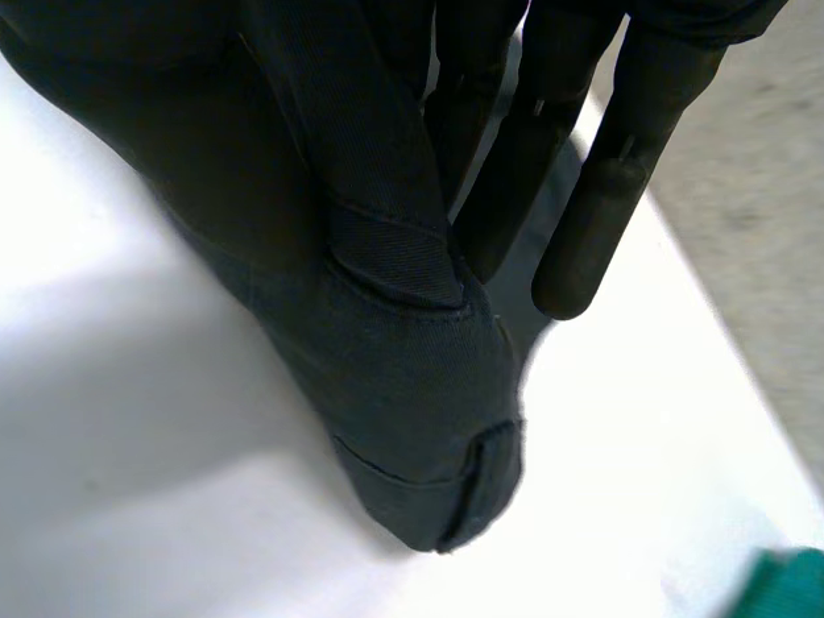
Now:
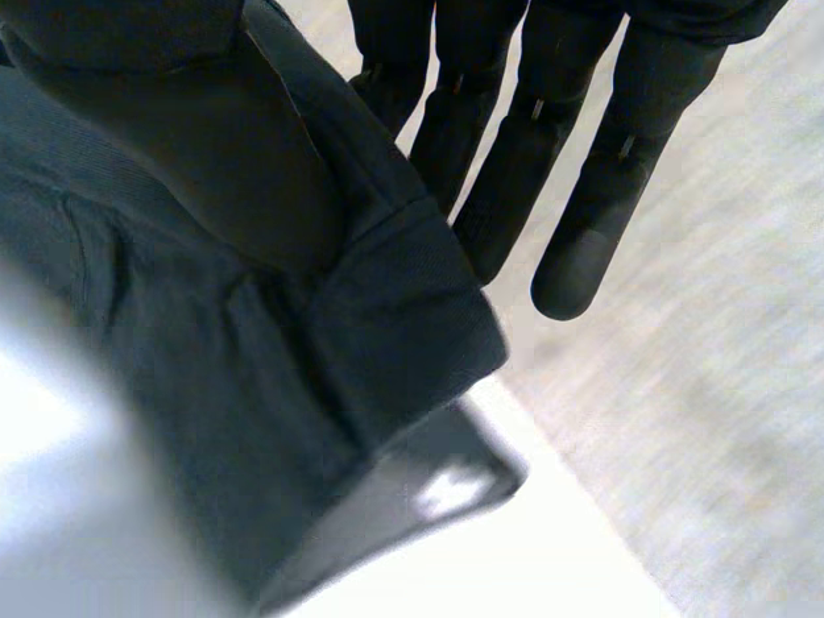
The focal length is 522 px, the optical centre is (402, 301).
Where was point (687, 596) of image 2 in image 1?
[809, 446]
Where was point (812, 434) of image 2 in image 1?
out of view
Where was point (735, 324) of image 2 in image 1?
out of view
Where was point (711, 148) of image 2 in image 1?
out of view
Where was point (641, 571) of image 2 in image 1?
[770, 420]
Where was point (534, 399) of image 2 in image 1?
[704, 268]
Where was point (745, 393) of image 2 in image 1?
out of view
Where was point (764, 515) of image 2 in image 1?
out of view
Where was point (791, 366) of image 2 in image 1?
out of view
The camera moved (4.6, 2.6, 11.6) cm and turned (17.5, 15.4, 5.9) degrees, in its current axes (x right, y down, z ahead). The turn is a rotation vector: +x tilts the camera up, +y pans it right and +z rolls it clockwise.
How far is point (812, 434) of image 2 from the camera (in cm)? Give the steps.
Same point in image 1: out of view, so can't triangulate
Depth by eye ~ 44.0 cm
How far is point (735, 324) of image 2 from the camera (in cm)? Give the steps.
Same point in image 1: out of view, so can't triangulate
Depth by eye ~ 46.7 cm
